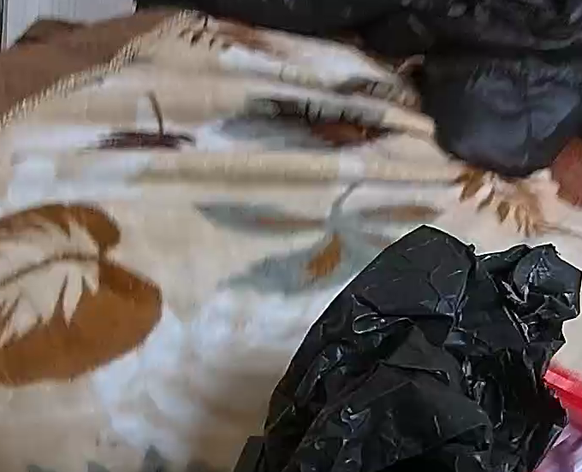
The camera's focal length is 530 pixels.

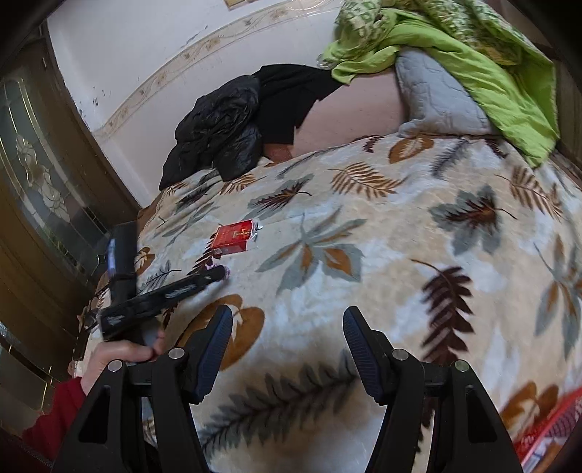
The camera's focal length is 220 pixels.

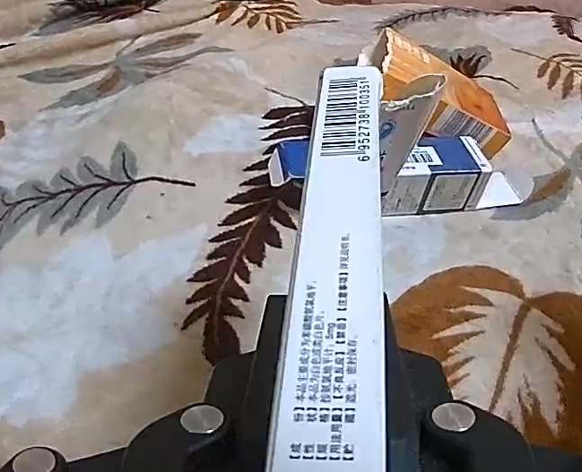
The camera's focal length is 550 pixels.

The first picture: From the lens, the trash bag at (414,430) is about 9 cm away.
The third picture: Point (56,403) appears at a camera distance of 19 cm.
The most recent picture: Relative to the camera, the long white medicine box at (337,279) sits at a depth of 9 cm.
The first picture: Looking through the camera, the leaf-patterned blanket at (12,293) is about 21 cm away.
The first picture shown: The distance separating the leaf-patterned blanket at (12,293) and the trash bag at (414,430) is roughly 19 cm.
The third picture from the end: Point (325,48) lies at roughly 50 cm from the camera.
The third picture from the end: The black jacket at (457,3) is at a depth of 45 cm.
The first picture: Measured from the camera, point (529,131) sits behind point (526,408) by 34 cm.
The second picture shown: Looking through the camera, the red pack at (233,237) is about 38 cm away.
